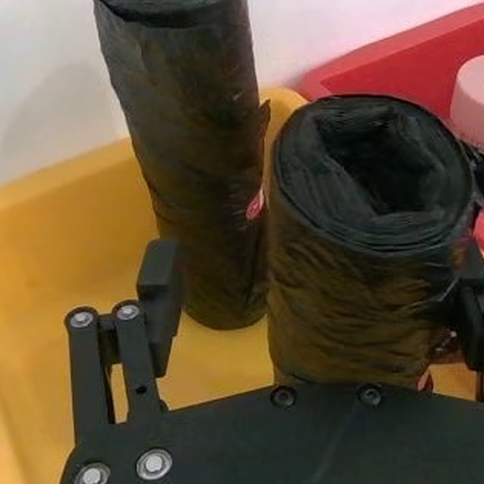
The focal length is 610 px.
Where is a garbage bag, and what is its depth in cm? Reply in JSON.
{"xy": [169, 3], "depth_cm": 17.4}
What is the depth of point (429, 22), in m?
0.35
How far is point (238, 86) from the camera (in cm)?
19.7
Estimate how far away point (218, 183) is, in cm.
21.8
